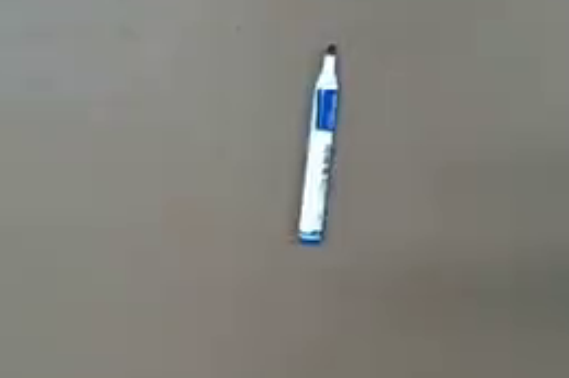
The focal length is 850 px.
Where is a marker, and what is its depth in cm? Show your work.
Location: (327, 84)
Endpoints: (309, 244), (331, 46)
Size in pixels = sqrt((331 - 309)^2 + (244 - 46)^2) = 199 px
True size: about 13.7 cm
Distance from the camera = focal length * true size / size in pixels = 850 * 13.7 / 199 = 58.5 cm
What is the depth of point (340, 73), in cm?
58.4
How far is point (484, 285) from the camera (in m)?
0.594
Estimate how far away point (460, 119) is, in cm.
58.4
